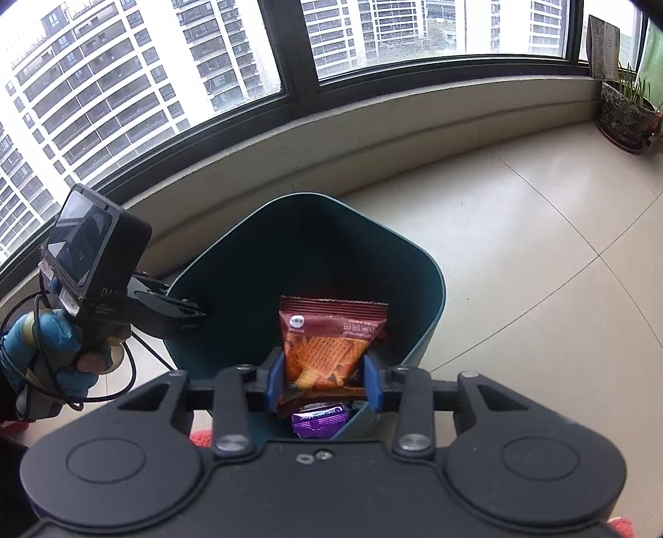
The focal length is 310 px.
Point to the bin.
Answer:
(431, 327)

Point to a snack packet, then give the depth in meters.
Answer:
[332, 343], 0.131 meters

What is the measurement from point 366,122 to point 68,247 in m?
0.55

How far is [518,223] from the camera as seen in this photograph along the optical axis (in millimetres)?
567

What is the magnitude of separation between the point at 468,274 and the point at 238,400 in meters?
0.55

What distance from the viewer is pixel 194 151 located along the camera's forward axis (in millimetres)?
482

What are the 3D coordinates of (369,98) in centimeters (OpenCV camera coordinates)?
(8.8, -40.0, 52.3)

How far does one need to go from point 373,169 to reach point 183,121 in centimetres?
42.2

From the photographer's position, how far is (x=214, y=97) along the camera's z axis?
467mm

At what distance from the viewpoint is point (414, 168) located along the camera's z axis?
26.64 inches

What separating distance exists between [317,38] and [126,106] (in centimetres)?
39.9

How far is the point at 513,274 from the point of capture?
0.51 meters

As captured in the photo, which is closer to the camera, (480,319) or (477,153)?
(480,319)

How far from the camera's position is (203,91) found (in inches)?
17.67

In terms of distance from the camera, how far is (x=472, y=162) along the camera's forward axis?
2.223 feet

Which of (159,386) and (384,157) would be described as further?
(384,157)

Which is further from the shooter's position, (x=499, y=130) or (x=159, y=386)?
(x=499, y=130)

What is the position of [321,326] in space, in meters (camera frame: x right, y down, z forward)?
(-0.002, 0.015, 0.134)

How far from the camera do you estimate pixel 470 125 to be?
0.62m
